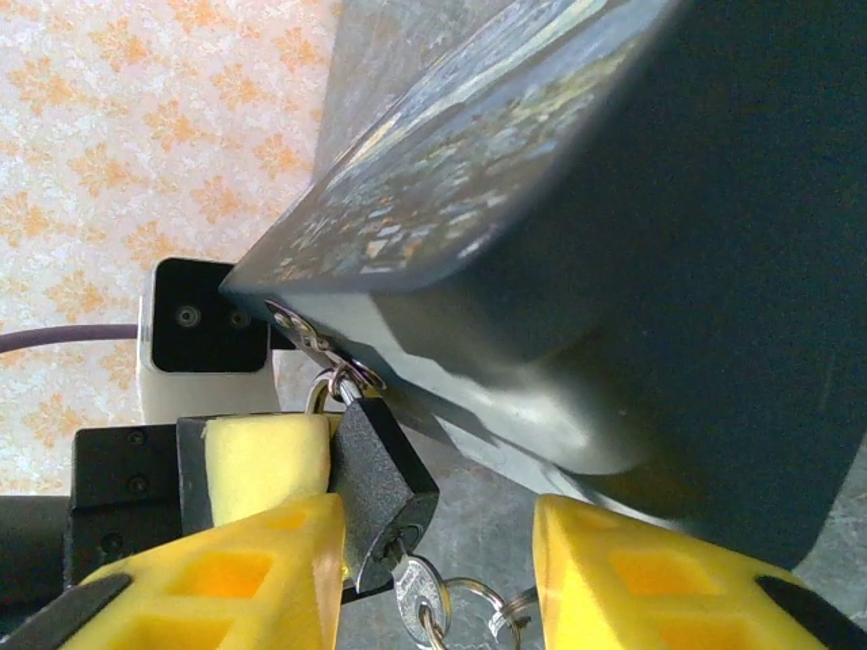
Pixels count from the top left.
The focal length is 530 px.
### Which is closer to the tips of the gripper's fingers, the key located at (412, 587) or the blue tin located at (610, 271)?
The key.

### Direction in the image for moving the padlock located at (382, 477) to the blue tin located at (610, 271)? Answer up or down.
Up.

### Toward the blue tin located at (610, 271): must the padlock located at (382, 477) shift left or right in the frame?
Right.

